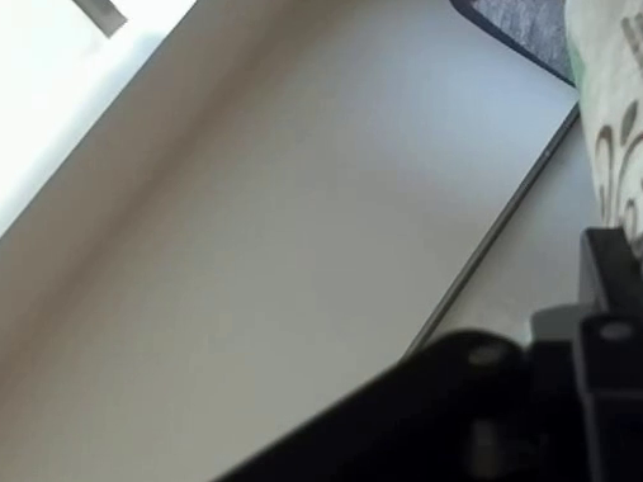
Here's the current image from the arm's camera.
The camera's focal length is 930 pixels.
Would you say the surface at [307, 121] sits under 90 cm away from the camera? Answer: nope
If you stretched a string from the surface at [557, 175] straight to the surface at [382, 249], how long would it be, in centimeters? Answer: 30.9 cm
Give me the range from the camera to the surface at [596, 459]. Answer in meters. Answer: 0.092 m
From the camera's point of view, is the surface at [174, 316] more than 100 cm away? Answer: yep
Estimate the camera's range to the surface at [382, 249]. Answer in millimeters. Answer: 1499 mm
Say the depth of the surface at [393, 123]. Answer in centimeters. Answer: 154.1 cm
